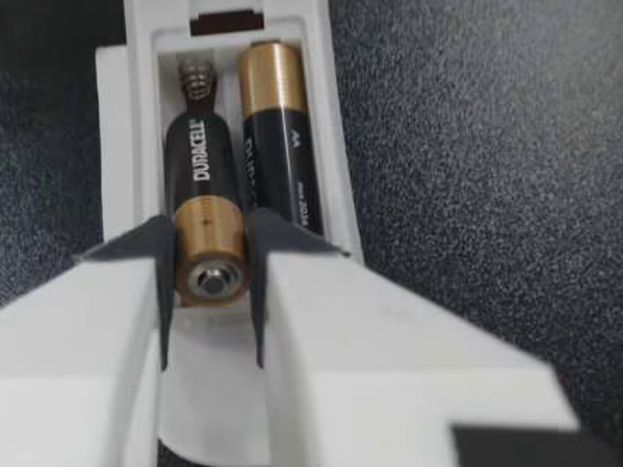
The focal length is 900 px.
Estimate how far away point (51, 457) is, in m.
0.062
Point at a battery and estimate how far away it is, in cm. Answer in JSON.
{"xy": [280, 172], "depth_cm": 17.9}
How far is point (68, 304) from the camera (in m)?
0.087
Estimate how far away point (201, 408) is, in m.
0.170
